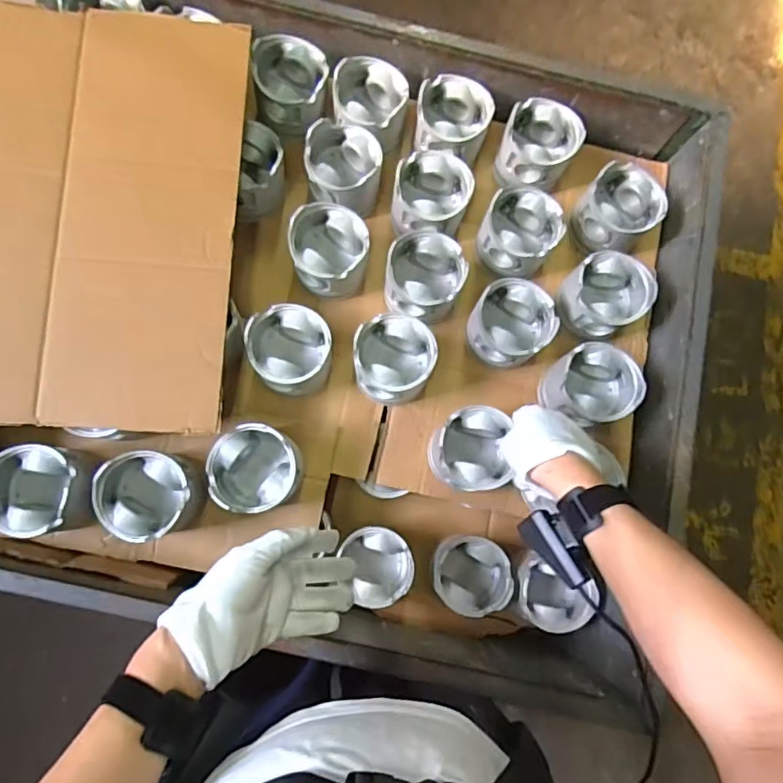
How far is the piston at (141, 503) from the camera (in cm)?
61.5
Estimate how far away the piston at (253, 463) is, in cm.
62.8
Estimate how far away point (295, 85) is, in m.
0.675
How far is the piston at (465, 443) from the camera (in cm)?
63.2
